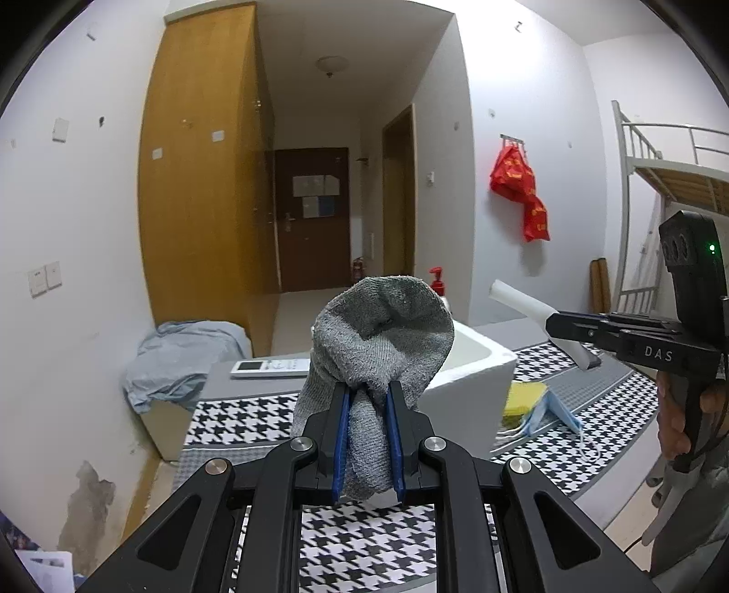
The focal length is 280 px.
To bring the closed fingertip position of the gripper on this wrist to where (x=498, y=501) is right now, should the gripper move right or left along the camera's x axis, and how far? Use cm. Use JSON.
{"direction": "right", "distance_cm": 3.8}

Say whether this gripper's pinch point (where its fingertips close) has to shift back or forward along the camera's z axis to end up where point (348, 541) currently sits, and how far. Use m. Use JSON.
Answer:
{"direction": "forward", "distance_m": 0.091}

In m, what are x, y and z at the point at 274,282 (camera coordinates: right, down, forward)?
(-1.068, -0.412, 3.133)

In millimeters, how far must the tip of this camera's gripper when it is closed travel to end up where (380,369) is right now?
20

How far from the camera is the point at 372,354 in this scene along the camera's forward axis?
0.394 ft

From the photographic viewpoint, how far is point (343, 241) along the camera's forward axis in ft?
12.872

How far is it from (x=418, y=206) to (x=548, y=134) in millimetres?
1218

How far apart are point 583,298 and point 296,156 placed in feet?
12.502

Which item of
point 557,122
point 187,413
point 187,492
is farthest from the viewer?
point 557,122

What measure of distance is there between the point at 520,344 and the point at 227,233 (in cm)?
134.7

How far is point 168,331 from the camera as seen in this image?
1249mm

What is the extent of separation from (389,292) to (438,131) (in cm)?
200.1

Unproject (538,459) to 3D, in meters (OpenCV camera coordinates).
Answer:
(0.236, 0.195, 0.297)

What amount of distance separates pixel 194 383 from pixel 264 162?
7.261 feet

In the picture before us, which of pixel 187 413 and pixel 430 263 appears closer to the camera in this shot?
pixel 187 413

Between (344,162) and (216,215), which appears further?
(344,162)

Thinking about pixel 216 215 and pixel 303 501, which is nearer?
pixel 303 501

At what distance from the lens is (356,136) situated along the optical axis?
3421mm

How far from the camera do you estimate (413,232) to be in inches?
91.80

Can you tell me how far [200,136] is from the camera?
3.350 feet

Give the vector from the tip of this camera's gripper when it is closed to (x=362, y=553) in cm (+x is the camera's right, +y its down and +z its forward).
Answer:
(-0.4, 20.1, 7.6)

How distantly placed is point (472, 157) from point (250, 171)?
1403 mm

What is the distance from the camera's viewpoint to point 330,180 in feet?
11.735

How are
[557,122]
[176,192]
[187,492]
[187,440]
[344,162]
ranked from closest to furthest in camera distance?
[187,492] → [187,440] → [176,192] → [557,122] → [344,162]

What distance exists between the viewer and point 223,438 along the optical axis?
359mm

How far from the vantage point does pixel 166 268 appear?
1.210 m

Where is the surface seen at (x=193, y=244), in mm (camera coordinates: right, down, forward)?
(-890, -377, 1213)
